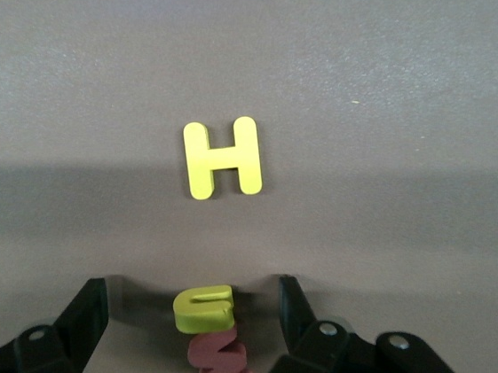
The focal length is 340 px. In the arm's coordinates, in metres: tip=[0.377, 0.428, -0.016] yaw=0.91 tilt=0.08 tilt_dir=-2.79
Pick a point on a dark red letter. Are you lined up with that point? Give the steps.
Dark red letter: pixel (219, 352)
Spot straight below the gripper: (193, 286)
Gap right in the image ≈ 0.014 m
Gap up in the image ≈ -0.020 m
Image right, in the arm's axes = (cos(yaw), sin(yaw)) = (cos(0.91), sin(0.91)) = (0.614, 0.790)
Image up, in the arm's axes = (-sin(yaw), cos(yaw)) = (-0.790, 0.614)
Move = gap right * image right + gap up * image up = 0.014 * (0.614, 0.790) + (-0.020) * (-0.790, 0.614) = (0.024, -0.001) m
Target = tip + move = (0.377, 0.428) + (0.024, -0.001) = (0.401, 0.427) m
Length of the move = sqrt(0.024^2 + (-0.001)^2) = 0.024 m
Lined up (within 0.02 m)? 0.024 >= 0.02, so no
